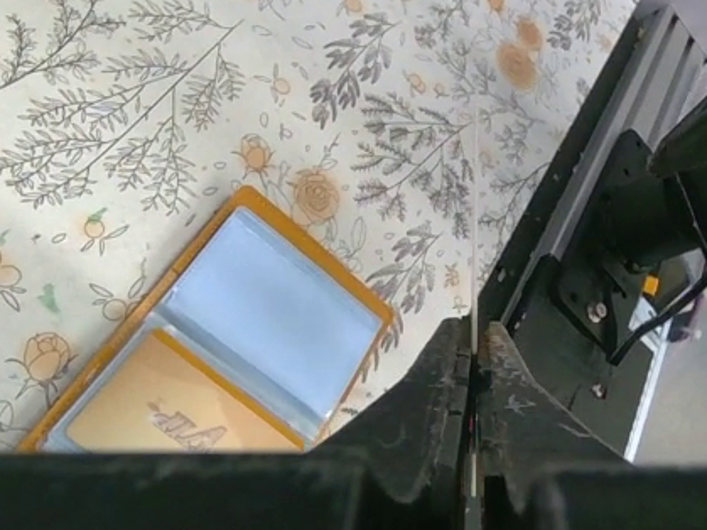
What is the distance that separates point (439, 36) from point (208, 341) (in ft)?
0.901

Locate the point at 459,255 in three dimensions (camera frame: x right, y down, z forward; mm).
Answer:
(66, -6, 443)

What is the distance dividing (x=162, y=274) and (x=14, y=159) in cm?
7.5

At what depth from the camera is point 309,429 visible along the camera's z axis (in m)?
0.349

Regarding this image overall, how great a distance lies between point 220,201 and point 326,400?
0.109m

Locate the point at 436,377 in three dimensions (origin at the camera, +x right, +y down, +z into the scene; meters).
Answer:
(0.013, 0.017, 0.108)

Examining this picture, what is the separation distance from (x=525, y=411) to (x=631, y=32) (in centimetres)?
65.5

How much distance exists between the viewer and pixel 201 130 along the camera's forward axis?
1.230 ft

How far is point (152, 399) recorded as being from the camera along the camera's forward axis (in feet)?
1.030

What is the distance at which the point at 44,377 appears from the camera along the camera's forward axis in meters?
0.307

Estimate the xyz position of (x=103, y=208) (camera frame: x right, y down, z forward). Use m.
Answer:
(-0.106, -0.025, 0.339)

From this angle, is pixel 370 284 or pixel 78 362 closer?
pixel 78 362

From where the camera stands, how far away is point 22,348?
0.307 metres

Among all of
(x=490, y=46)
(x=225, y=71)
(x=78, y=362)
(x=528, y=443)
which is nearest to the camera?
(x=528, y=443)

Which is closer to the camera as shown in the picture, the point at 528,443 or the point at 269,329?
the point at 528,443

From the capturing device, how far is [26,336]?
309 mm

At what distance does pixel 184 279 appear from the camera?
336mm

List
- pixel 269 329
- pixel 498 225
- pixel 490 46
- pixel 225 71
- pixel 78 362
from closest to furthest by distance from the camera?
pixel 78 362
pixel 269 329
pixel 225 71
pixel 498 225
pixel 490 46

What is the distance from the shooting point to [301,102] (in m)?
0.412

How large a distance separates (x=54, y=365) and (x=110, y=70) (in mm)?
139

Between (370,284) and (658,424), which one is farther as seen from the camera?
(658,424)

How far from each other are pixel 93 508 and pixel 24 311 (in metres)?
0.298

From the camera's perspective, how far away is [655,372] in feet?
1.667
